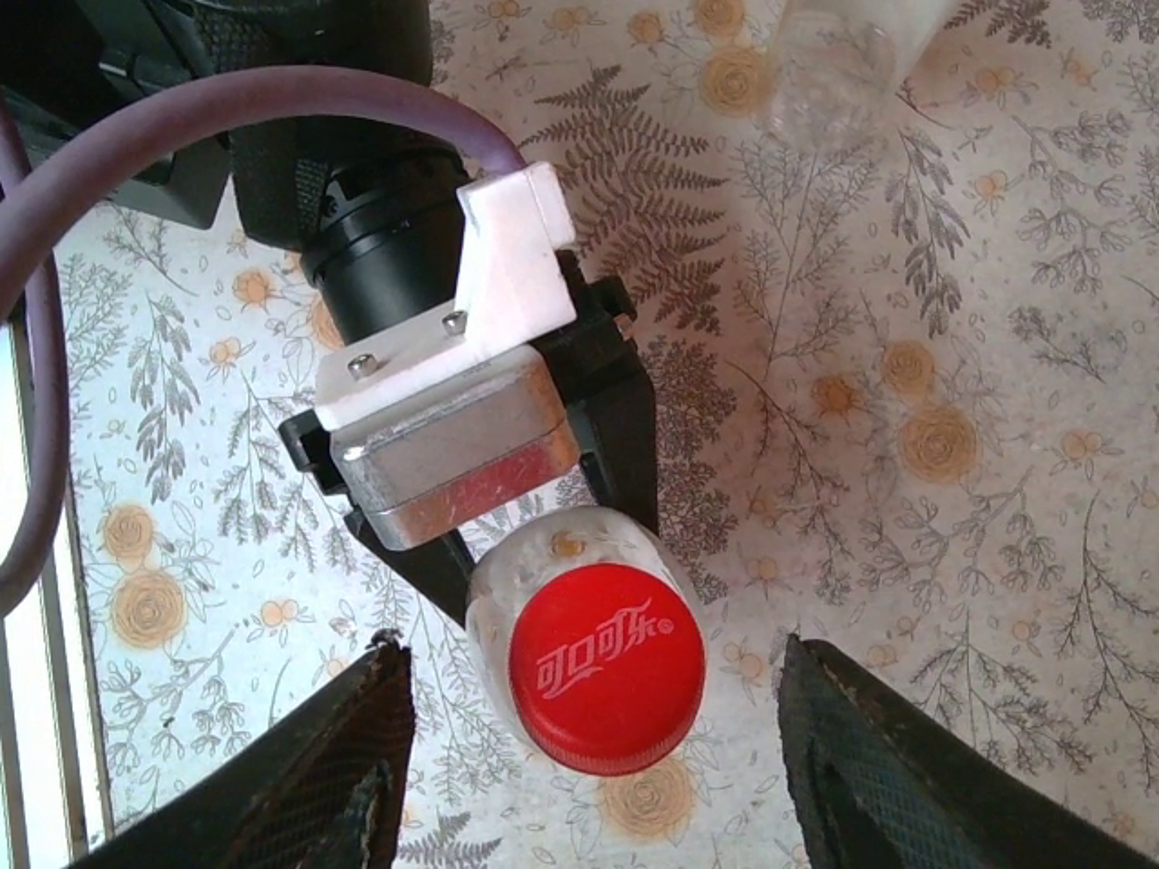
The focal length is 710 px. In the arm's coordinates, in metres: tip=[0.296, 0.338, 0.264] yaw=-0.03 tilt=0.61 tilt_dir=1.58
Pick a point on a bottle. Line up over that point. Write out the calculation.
Bottle: pixel (605, 620)
Spot straight below the gripper: (600, 638)
Error right in the image ≈ 0.001 m
Error up in the image ≈ 0.004 m
Image right, in the arm's axes = (cos(yaw), sin(yaw)) = (cos(-0.03), sin(-0.03)) = (1.000, -0.030)
Image up, in the arm's axes = (-sin(yaw), cos(yaw)) = (0.030, 1.000)
Move = error right * image right + error up * image up = 0.001 * (1.000, -0.030) + 0.004 * (0.030, 1.000) = (0.001, 0.004) m
Target = tip + move = (0.296, 0.338) + (0.001, 0.004) = (0.297, 0.342) m
Length of the move = sqrt(0.001^2 + 0.004^2) = 0.004 m
Lined up before moving (within 0.02 m)? 0.004 < 0.02, so yes
